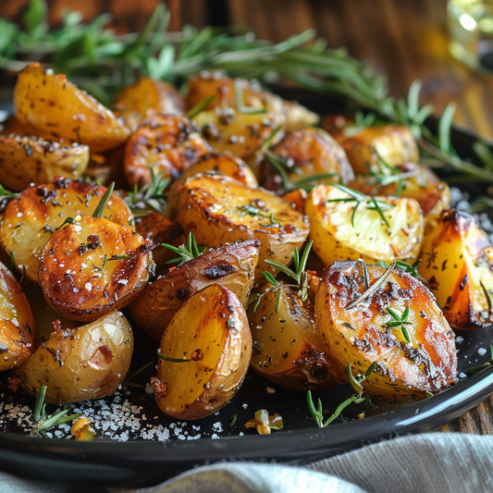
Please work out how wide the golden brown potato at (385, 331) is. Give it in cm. Looks like 3.9cm.
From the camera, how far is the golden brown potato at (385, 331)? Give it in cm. 32.0cm.
